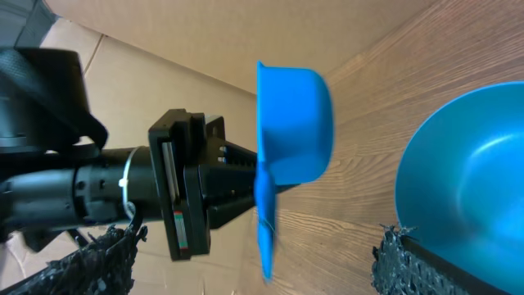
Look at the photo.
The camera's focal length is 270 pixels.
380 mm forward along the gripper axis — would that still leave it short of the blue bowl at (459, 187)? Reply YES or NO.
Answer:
NO.
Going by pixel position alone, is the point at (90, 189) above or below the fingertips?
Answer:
The point at (90, 189) appears above the fingertips in the photo.
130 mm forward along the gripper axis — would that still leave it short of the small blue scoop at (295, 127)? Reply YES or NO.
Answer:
NO.
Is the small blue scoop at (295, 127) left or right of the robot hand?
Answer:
Going by the photo, right.
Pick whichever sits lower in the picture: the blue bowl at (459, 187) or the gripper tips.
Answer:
In the picture, the gripper tips appear lower than the blue bowl at (459, 187).
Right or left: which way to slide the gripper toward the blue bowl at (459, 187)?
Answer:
Easy: right.
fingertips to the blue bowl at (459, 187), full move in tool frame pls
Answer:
Shift 212 mm right, 85 mm down and 166 mm forward.
